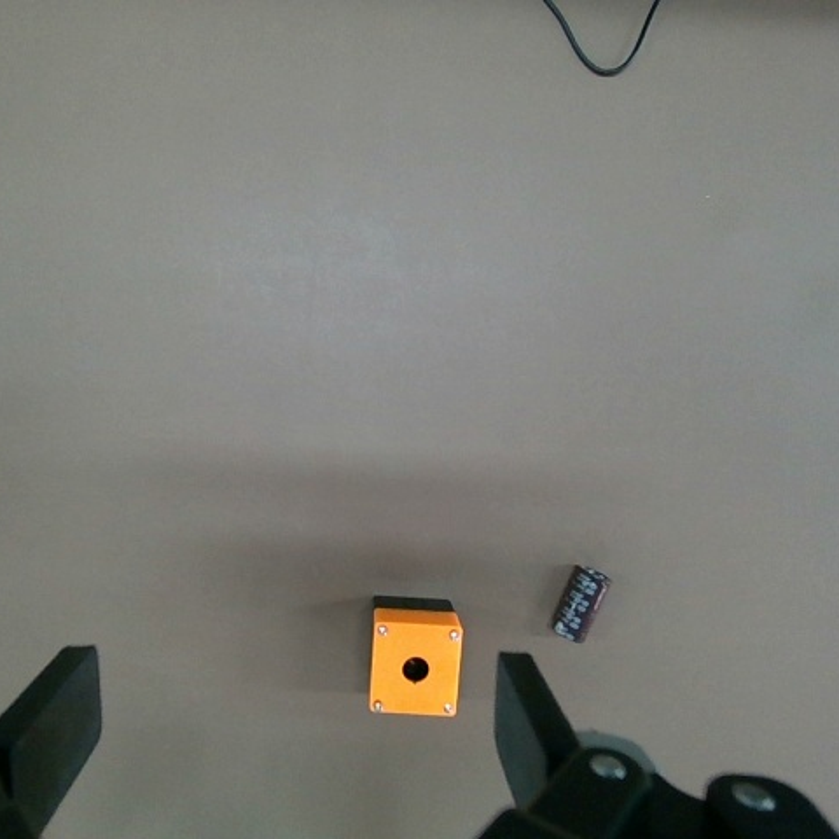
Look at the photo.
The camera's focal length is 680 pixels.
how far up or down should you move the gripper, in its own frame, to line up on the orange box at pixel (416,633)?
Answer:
Down: 0.159 m
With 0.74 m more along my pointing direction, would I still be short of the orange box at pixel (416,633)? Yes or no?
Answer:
No
